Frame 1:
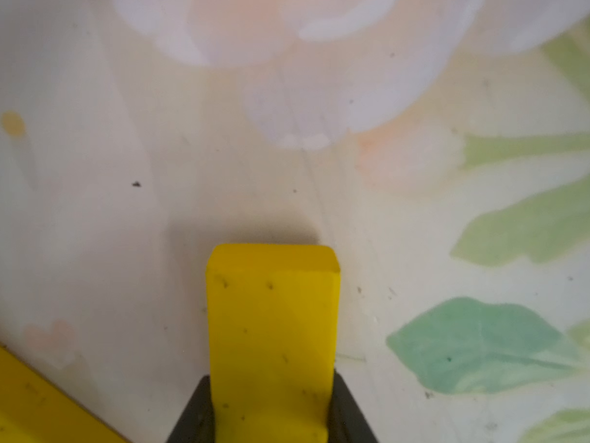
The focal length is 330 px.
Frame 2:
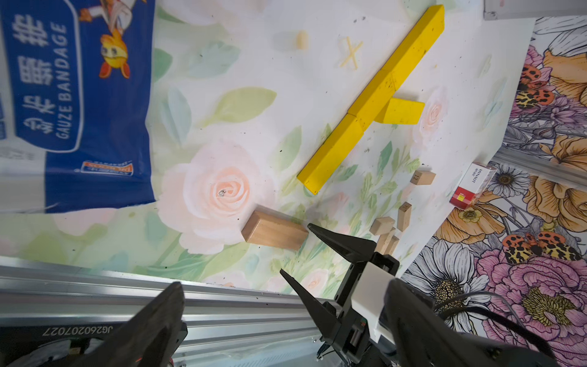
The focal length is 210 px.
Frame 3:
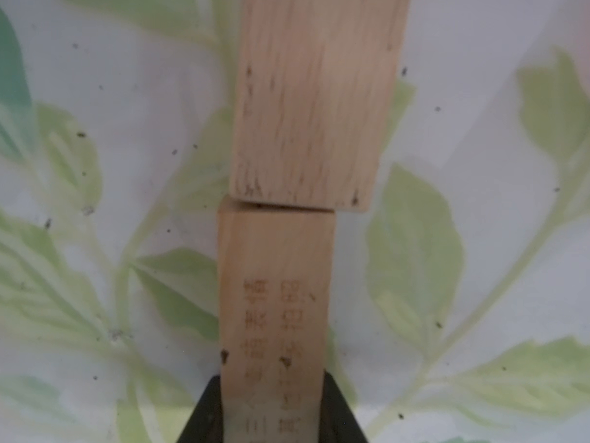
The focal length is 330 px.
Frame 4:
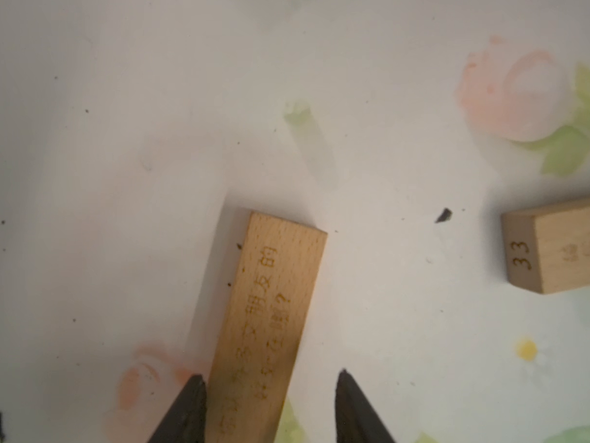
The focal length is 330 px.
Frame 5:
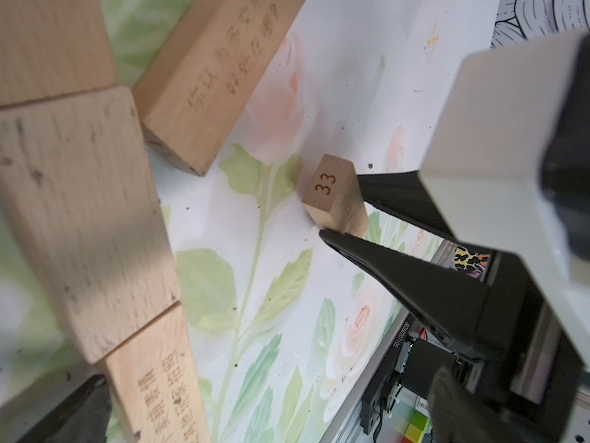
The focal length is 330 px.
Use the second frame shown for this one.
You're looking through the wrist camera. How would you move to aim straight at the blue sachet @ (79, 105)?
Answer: Just 0.091 metres left and 0.074 metres up.
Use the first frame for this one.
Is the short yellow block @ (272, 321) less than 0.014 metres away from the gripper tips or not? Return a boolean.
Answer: false
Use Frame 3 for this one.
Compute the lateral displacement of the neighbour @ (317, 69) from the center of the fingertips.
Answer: Best guess: 0.008 metres right.
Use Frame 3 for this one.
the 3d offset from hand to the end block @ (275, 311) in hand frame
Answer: Travel 0.000 metres right, 0.037 metres up and 0.007 metres back.
